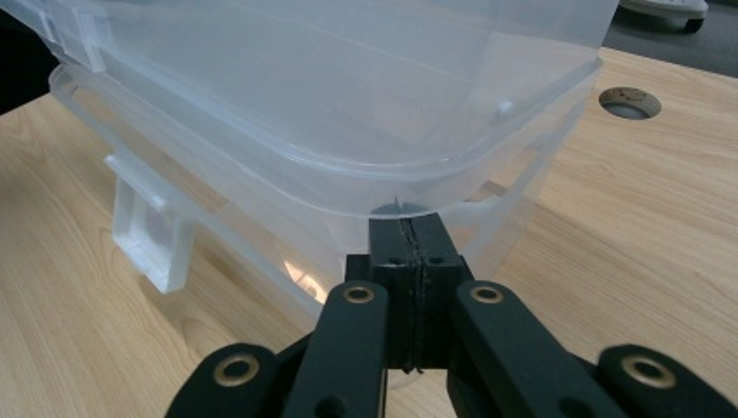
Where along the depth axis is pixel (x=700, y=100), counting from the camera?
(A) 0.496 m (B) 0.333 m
B

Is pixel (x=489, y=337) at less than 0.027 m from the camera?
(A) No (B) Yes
A

